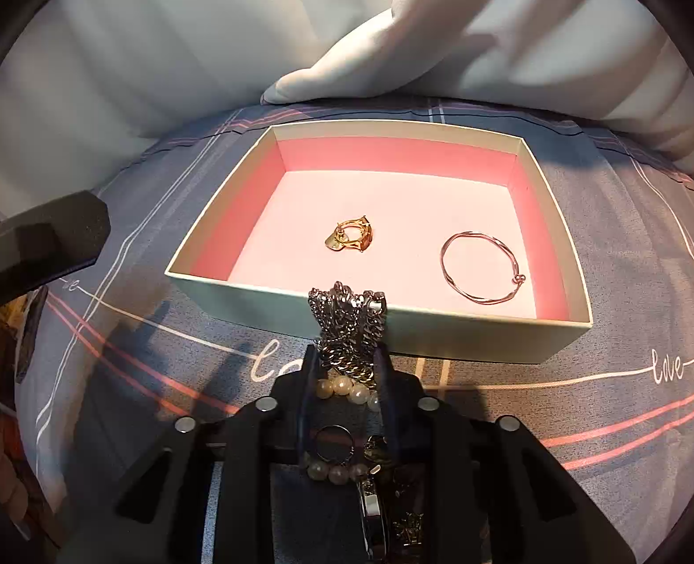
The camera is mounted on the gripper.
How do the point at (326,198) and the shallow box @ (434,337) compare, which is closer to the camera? The shallow box @ (434,337)
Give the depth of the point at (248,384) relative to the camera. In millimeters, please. 127 mm
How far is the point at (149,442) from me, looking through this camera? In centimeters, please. 10.8 cm
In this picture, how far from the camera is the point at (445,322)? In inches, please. 3.7 in
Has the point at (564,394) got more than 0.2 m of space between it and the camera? No
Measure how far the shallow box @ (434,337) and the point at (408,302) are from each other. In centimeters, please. 4.2 cm
